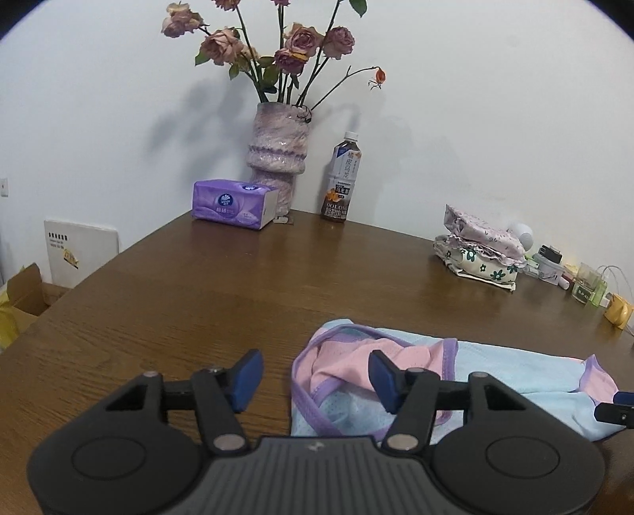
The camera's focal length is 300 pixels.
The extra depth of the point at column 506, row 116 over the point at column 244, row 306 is 28.9 cm.
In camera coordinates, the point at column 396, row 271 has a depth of 45.7 cm.
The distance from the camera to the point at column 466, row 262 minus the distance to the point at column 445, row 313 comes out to 13.3 cm.
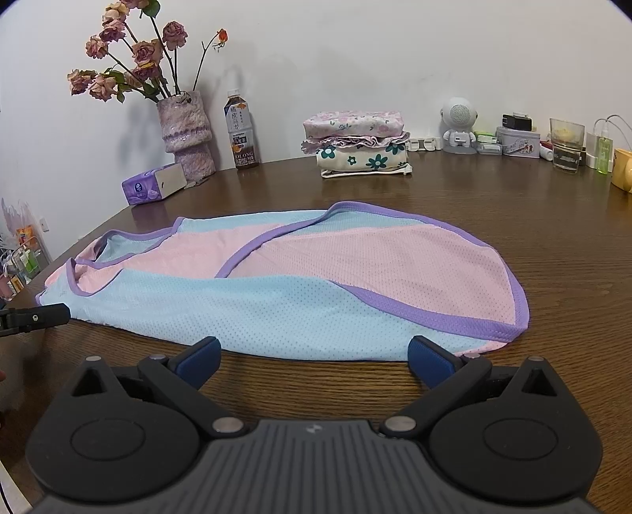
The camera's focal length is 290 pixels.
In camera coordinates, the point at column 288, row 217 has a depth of 34.3 cm.
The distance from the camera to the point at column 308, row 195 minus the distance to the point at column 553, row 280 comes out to 23.9 cm.
